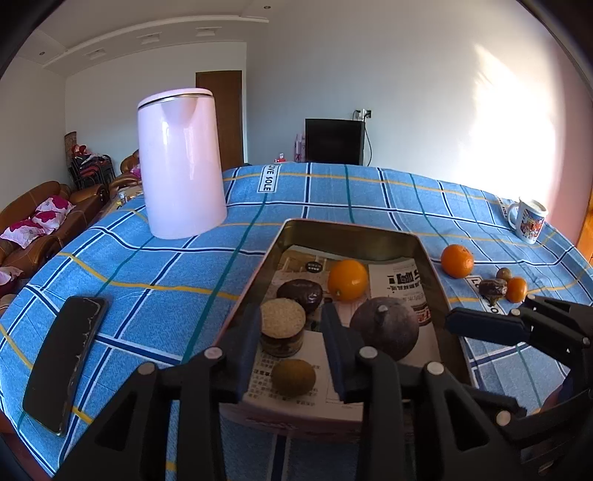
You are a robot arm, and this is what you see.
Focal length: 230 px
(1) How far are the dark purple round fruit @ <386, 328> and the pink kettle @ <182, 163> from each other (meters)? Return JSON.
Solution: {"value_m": 0.297}
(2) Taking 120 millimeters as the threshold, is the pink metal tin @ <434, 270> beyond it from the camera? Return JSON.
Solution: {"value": true}
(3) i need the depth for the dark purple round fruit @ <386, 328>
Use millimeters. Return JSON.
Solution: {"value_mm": 124}
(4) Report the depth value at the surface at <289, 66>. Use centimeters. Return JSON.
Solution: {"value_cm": 211.5}
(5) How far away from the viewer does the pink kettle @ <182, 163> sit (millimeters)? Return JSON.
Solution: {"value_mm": 263}
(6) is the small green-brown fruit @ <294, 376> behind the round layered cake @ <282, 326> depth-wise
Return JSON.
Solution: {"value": false}
